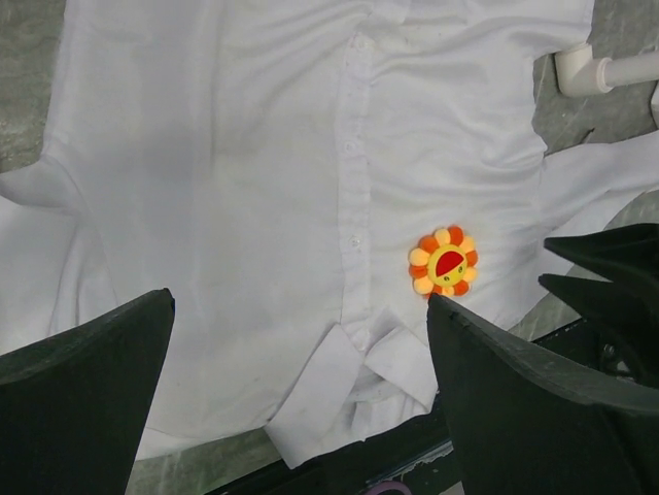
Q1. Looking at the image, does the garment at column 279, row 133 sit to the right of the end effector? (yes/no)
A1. No.

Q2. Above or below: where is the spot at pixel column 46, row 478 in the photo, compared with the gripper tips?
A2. Below.

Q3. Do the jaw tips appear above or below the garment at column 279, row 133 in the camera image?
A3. Below.

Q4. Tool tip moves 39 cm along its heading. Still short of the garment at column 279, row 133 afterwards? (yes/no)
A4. No.

